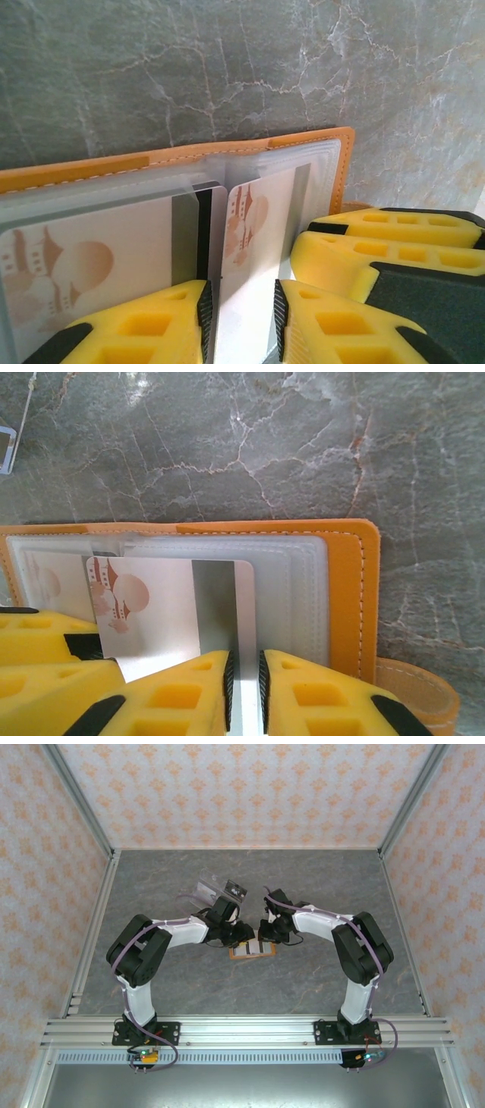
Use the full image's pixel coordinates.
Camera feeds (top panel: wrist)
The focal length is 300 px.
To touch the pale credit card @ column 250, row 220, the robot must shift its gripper 2 millimetres right, 20 millimetres up and 12 millimetres forward.
